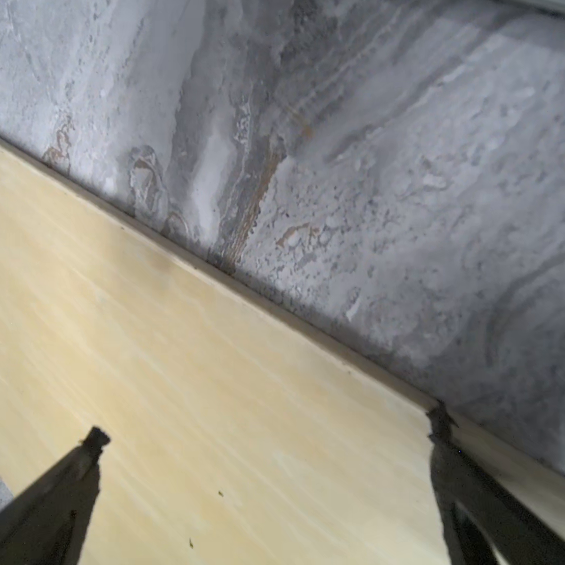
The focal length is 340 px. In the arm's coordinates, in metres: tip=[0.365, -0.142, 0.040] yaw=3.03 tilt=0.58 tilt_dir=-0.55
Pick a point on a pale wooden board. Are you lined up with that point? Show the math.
Pale wooden board: at (104, 331)
Going straight down, the gripper lands at: (310, 411)
Error right in the picture ≈ -0.117 m
Error up in the picture ≈ 0.001 m
Picture right, in the arm's axes = (cos(yaw), sin(yaw)) = (cos(3.03), sin(3.03)) = (-0.994, 0.111)
Picture up, in the arm's axes = (-sin(yaw), cos(yaw)) = (-0.111, -0.994)
Move = error right × picture right + error up × picture up = -0.117 × (-0.994, 0.111) + 0.001 × (-0.111, -0.994) = (0.116, -0.014) m
Goal = tip + move = (0.365, -0.142) + (0.116, -0.014) = (0.481, -0.156) m
Distance to move = √(0.116² + (-0.014)²) = 0.117 m
Lined up (within 0.02 m)? 0.117 ≥ 0.02, so no
